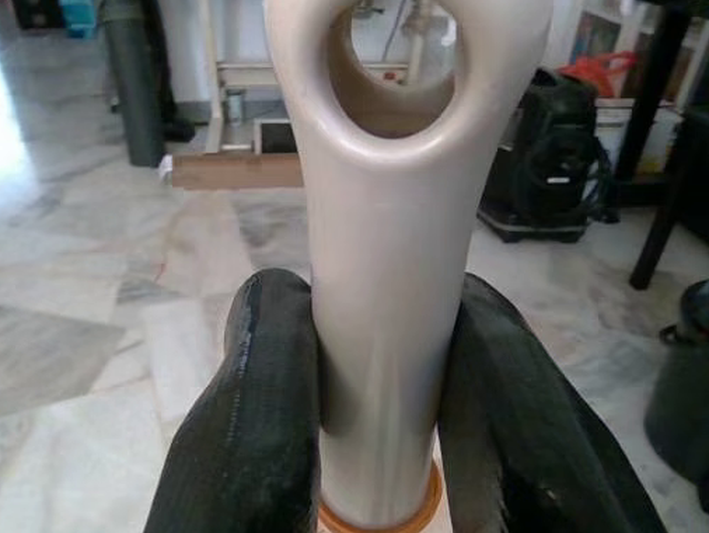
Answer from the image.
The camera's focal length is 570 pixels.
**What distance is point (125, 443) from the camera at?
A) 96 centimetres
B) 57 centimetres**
A

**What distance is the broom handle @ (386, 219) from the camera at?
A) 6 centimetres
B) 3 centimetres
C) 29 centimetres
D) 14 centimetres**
A

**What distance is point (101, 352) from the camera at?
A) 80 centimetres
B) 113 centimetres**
B

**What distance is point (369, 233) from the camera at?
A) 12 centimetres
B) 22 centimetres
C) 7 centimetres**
C

